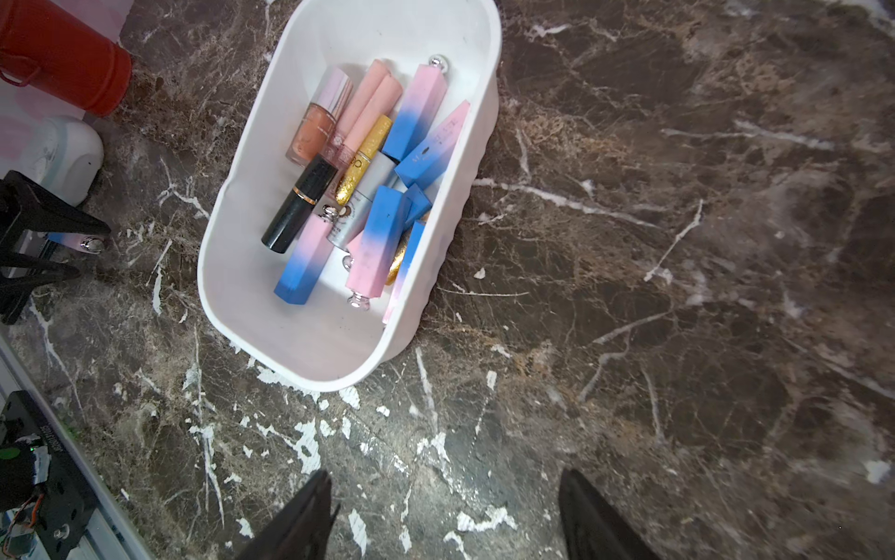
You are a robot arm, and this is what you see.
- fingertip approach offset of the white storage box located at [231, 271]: 151 millimeters
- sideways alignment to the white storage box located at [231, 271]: 162 millimeters to the left
